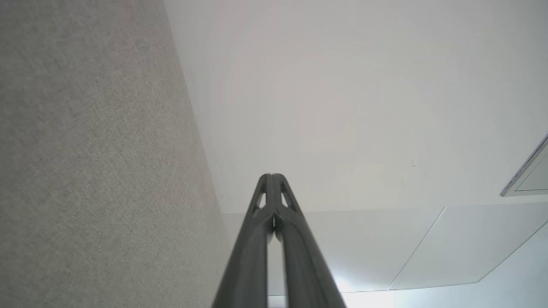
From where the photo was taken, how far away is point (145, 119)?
9.38 inches

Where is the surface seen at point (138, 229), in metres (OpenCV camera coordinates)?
(-0.142, 0.086, 0.219)

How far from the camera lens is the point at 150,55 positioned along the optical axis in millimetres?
258

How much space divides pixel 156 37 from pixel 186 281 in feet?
1.206

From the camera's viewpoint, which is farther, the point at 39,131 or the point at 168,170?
the point at 168,170

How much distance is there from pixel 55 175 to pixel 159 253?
164 millimetres

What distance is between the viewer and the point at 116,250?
18.8 centimetres

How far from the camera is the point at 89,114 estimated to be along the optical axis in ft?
0.540

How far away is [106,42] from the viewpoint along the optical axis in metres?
0.185

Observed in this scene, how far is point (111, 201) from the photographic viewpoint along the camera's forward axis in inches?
7.25

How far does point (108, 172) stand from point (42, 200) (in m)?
0.055

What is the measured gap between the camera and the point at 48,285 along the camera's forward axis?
0.130 m

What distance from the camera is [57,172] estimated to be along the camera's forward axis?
0.138 metres

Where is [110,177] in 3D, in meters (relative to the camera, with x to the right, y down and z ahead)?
(-0.144, 0.026, 0.184)

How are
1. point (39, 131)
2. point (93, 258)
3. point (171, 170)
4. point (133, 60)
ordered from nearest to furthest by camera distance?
point (39, 131), point (93, 258), point (133, 60), point (171, 170)

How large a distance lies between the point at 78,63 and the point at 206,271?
425 mm

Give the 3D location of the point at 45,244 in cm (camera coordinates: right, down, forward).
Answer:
(-14.9, 6.3, 12.9)

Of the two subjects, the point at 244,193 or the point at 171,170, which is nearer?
the point at 171,170

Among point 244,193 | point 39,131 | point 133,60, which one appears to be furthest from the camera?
point 244,193

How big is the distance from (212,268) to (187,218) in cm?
22.5

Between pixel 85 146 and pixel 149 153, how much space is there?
8.3cm

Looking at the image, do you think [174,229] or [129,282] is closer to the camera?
[129,282]

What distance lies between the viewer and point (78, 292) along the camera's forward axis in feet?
0.494
